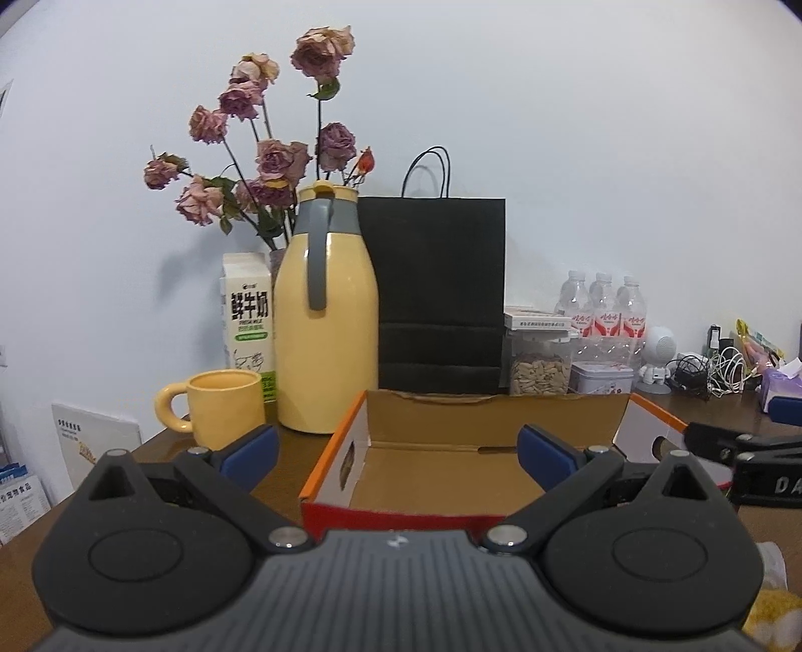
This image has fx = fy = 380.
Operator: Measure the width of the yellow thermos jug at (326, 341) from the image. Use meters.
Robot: 0.133 m.
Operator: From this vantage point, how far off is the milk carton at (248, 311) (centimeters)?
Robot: 52.5 cm.
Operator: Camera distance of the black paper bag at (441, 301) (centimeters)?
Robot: 57.0 cm.
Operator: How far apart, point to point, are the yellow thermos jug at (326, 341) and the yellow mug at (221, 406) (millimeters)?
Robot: 144 mm.
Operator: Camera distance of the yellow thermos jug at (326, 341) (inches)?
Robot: 17.1 in.
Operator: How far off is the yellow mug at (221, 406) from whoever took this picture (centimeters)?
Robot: 37.2 cm.
